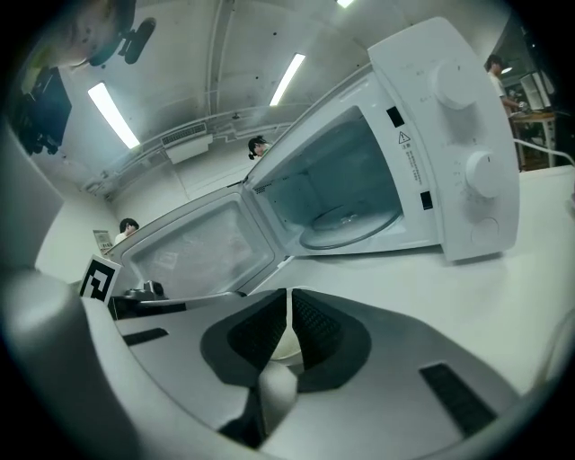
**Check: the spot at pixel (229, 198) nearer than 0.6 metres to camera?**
Yes.

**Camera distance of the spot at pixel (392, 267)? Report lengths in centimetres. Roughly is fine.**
Around 17 centimetres.

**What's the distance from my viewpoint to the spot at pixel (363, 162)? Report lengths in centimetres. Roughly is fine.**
Around 36 centimetres.

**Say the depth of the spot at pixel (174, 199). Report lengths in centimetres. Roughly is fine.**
Around 246 centimetres.

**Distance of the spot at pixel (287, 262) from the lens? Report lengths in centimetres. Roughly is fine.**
Around 37 centimetres.

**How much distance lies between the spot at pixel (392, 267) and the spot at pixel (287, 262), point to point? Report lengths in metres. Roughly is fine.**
Around 0.26 metres.

